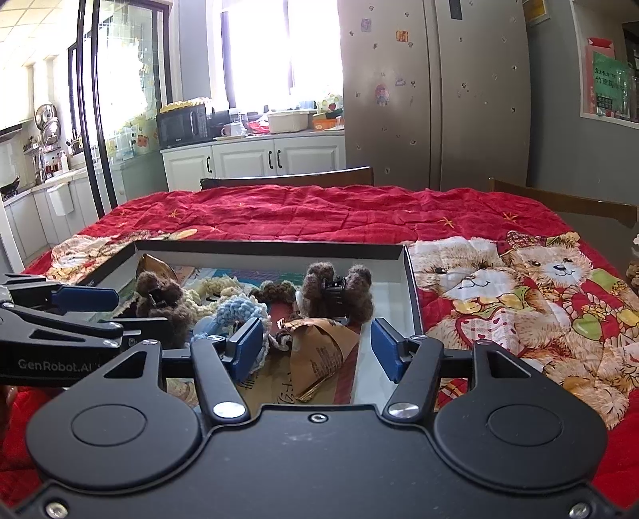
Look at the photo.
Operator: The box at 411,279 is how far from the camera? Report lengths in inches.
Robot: 8.6
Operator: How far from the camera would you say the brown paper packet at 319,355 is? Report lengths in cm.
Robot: 16.3
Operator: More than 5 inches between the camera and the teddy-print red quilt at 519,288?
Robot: yes
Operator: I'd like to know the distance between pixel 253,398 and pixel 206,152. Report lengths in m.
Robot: 1.934
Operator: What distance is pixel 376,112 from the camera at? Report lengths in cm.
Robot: 119.3
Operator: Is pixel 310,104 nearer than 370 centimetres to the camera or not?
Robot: yes
